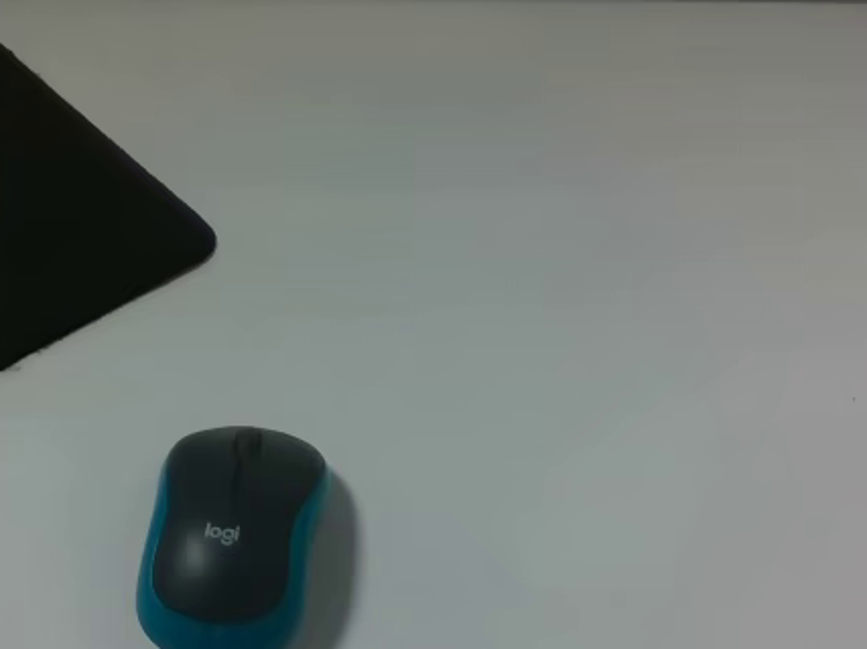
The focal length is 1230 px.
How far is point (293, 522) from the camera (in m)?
0.399
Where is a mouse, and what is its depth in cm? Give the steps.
Position in the image: (240, 487)
Opposite edges: (148, 530), (307, 564)
Apparent size = √((307 − 148)² + (564 − 530)²) = 163 px
Real size ≈ 5.3 cm
Depth = focal length × real size / apparent size = 1230 × 5.3 / 163 = 40.0 cm
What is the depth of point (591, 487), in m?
0.452
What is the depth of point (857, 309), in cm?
51.2
